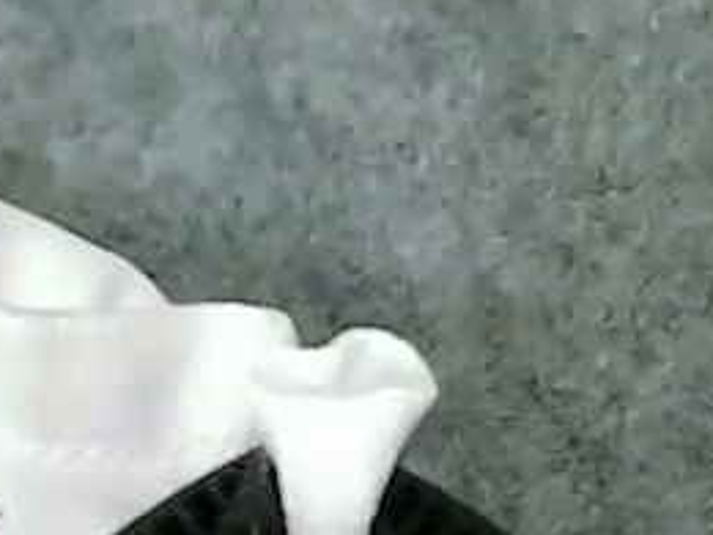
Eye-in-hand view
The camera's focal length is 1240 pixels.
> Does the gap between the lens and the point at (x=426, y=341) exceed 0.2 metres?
Nope.
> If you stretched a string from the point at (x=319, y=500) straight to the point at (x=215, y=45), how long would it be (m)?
0.053 metres.
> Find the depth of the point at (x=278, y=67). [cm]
14.3 centimetres.
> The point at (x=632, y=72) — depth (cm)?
14.7 centimetres.
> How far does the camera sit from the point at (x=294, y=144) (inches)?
5.7 inches.
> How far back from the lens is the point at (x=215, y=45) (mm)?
142 millimetres.
